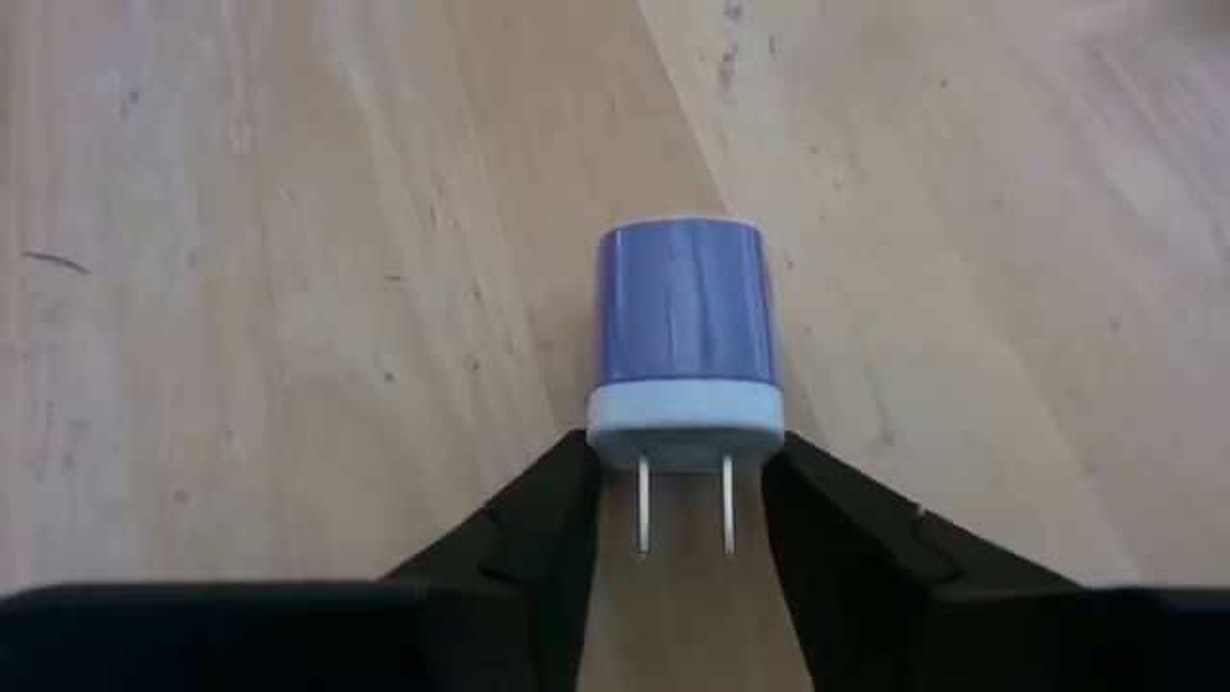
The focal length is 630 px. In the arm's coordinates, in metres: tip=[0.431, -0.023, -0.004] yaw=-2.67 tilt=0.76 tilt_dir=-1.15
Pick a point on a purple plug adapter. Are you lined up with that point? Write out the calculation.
Purple plug adapter: pixel (685, 346)
Going straight down, the gripper lands at: (681, 452)
Error right in the picture: about -0.003 m
Error up in the picture: about 0.008 m
Picture right, in the arm's axes = (cos(yaw), sin(yaw)) = (cos(-2.67), sin(-2.67)) = (-0.891, -0.454)
Picture up, in the arm's axes = (-sin(yaw), cos(yaw)) = (0.454, -0.891)
Move = error right * picture right + error up * picture up = -0.003 * (-0.891, -0.454) + 0.008 * (0.454, -0.891) = (0.006, -0.006) m
New position = tip + move = (0.431, -0.023) + (0.006, -0.006) = (0.437, -0.029) m
Distance to move = sqrt(0.006^2 + (-0.006)^2) = 0.008 m
Lined up (within 0.02 m)? 0.008 < 0.02, so yes
